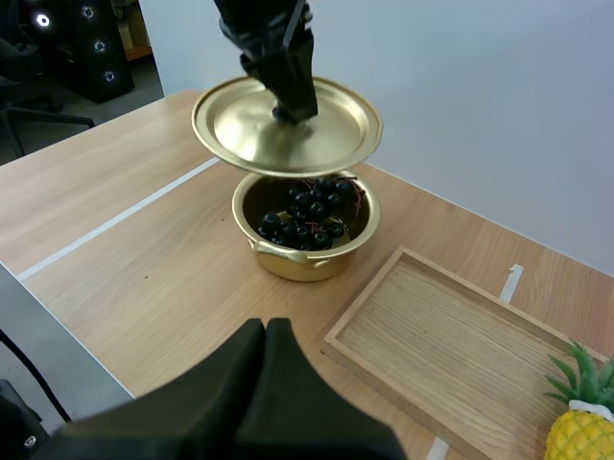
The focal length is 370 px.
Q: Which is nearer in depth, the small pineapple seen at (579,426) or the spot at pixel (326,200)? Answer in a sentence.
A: Of the two, the small pineapple seen at (579,426) and the spot at pixel (326,200), the one nearest the camera is the small pineapple seen at (579,426).
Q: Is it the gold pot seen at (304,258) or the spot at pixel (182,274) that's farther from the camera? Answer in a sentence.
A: Between the gold pot seen at (304,258) and the spot at pixel (182,274), the more distant from the lens is the spot at pixel (182,274).
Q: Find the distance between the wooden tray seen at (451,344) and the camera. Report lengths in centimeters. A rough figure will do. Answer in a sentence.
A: The range from the camera to the wooden tray seen at (451,344) is 38 cm.
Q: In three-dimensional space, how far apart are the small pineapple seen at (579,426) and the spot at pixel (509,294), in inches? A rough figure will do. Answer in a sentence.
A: Taking depth into account, the small pineapple seen at (579,426) and the spot at pixel (509,294) are 7 in apart.
